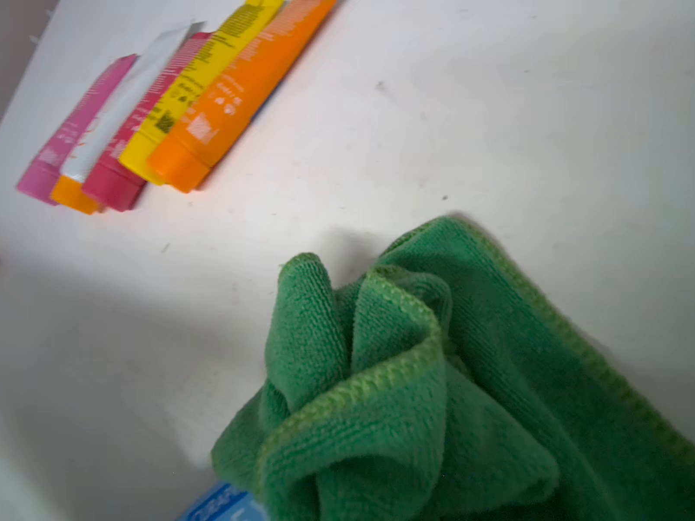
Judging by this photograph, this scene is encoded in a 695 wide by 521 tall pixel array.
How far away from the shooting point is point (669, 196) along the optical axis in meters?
0.086

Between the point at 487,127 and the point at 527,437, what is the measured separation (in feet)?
0.301

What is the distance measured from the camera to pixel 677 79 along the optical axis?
0.290 ft

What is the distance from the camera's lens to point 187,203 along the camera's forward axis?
158 millimetres

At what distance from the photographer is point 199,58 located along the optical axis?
167 mm

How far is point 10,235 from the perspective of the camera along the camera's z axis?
24.6cm

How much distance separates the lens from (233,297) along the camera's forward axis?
0.139m

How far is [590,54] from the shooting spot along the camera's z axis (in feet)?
0.319

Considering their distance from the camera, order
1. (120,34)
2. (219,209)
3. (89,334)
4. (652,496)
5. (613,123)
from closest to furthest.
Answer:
1. (652,496)
2. (613,123)
3. (219,209)
4. (89,334)
5. (120,34)

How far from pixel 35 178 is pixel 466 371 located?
32.1 centimetres

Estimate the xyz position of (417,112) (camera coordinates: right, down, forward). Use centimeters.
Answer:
(2.8, -5.5, 11.6)

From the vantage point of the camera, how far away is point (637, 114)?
9.1 cm

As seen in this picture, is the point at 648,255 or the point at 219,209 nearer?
the point at 648,255

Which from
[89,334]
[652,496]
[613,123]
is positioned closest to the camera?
[652,496]

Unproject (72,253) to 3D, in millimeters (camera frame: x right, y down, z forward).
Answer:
(-192, -5, 198)

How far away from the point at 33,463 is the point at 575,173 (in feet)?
1.076

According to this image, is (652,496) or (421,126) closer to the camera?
(652,496)

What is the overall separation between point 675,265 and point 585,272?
0.83 inches

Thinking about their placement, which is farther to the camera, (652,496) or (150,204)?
(150,204)

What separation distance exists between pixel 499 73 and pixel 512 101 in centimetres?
1.2

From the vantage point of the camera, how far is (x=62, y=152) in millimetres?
217

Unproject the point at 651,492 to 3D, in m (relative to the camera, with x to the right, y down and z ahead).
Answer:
(0.071, 0.051, 0.070)
